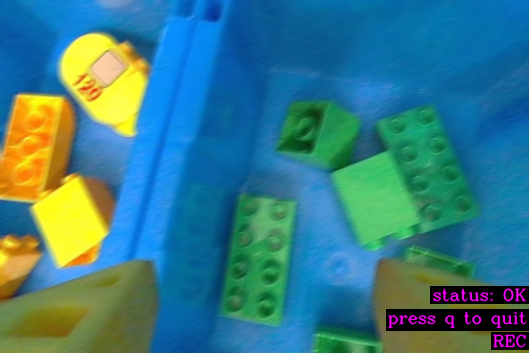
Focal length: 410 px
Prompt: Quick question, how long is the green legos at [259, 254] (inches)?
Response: 2.5 inches

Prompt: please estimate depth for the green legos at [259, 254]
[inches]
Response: 8.5 inches

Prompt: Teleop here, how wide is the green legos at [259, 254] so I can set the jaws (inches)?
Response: 1.3 inches

